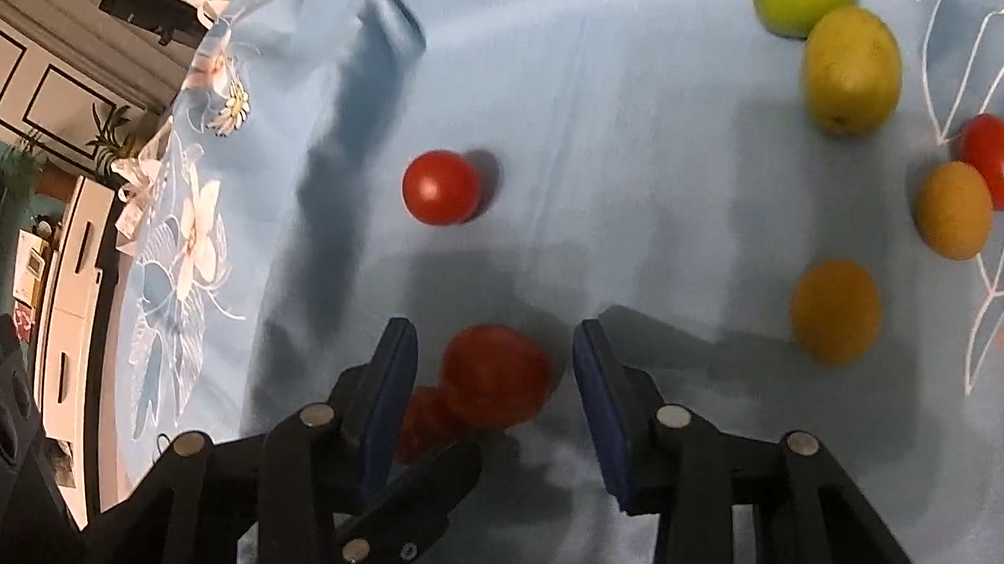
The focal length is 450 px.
Which of the lemon located at (834, 309) and the red tomato located at (439, 184) is the camera farther from?
The red tomato.
How wide is the red tomato located at (439, 184) where the fingers would close on it? Spell it out.
Twenty-eight millimetres.
